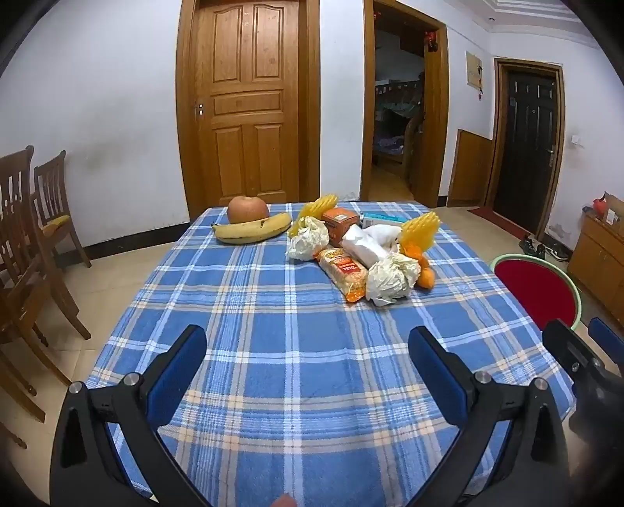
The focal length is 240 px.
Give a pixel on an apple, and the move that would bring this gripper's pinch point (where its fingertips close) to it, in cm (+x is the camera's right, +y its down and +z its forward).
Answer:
(249, 209), offset (-10.3, -11.8, 26.6)

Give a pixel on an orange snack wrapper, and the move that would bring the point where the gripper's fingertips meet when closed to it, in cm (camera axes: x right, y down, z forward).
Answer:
(345, 275), offset (4.4, -1.4, 15.3)

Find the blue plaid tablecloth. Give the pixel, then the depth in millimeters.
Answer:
[273,351], 213 millimeters

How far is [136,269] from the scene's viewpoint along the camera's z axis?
1.298 meters

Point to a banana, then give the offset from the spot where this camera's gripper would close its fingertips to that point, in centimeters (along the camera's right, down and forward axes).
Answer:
[252, 230], offset (-9.2, -7.9, 24.6)

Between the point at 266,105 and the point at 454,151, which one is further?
the point at 454,151

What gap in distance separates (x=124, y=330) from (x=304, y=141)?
5.589 ft

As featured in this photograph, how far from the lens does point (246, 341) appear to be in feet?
0.730

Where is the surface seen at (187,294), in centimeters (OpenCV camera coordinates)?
(-15.7, 4.7, 28.0)

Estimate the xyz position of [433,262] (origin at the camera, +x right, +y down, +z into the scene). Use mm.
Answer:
(195, 7, 340)

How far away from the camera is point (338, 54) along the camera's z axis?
4.094 ft

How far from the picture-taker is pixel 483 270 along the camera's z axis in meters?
0.319

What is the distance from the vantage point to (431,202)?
2228 mm

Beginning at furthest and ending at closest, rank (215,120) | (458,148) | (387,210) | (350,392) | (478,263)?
(458,148)
(215,120)
(387,210)
(478,263)
(350,392)

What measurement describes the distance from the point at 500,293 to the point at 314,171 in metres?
1.594

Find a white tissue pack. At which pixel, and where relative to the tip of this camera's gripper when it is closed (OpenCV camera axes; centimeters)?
(365, 246), offset (7.1, -5.0, 16.9)

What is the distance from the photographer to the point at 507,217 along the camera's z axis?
2159 mm

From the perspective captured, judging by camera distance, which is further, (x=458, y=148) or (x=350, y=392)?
(x=458, y=148)

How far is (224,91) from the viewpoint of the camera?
4.516 feet

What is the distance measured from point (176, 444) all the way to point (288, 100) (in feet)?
6.401

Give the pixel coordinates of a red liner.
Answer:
(536,289)

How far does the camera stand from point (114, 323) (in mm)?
898

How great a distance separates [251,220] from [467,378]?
15.13 inches
